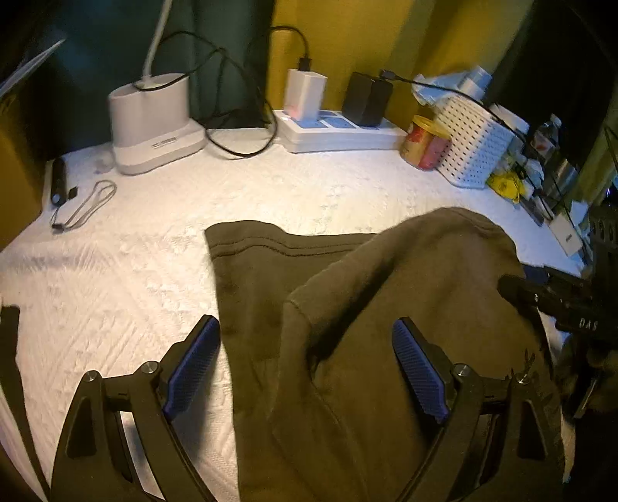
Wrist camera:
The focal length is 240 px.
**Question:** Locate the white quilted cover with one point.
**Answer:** (135,270)

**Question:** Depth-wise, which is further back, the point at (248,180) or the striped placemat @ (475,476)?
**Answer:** There isn't a striped placemat in this view.

